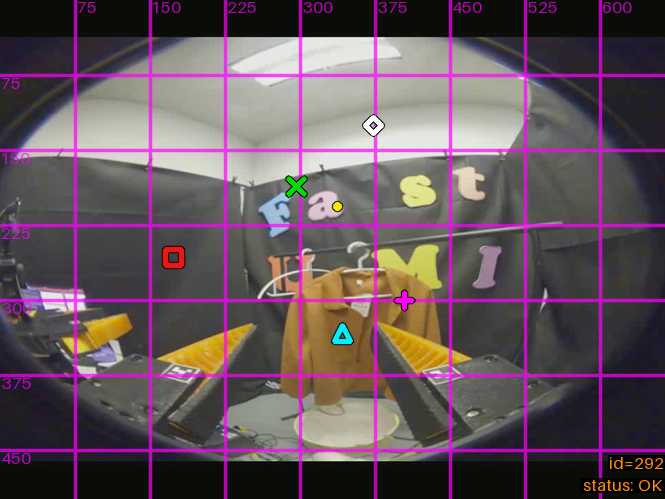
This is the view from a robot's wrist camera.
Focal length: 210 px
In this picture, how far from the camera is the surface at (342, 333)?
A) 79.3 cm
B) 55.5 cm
B)
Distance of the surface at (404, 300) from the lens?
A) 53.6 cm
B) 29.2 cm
A)
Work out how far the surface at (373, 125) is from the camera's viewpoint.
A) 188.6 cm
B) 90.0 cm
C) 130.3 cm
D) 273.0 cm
C)
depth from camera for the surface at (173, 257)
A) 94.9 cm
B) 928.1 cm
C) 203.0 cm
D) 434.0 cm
A)
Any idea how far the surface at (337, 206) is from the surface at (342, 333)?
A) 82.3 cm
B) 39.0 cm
A)
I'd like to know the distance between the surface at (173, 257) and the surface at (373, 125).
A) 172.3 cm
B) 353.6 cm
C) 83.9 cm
A)
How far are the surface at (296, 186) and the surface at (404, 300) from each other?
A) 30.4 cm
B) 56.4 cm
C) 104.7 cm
C)
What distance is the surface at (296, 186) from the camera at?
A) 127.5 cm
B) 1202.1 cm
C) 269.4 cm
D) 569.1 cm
A)
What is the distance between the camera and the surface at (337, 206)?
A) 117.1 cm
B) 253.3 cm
A)
